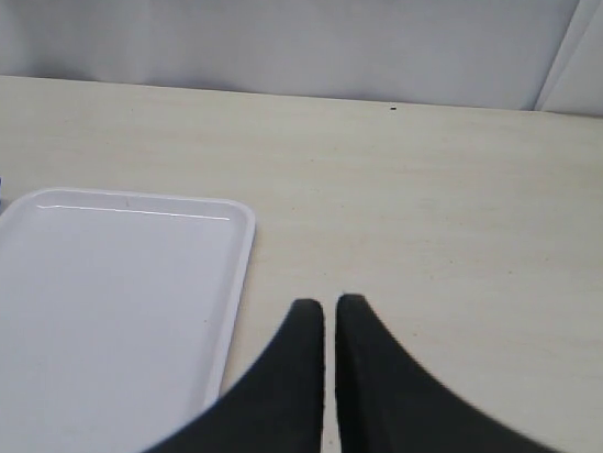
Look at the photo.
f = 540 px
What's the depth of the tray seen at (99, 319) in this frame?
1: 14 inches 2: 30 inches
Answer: 1
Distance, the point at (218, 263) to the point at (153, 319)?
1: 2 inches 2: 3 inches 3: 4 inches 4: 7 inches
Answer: 2
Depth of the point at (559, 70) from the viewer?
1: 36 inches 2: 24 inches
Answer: 2
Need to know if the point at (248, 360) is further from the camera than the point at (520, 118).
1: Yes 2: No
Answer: 2
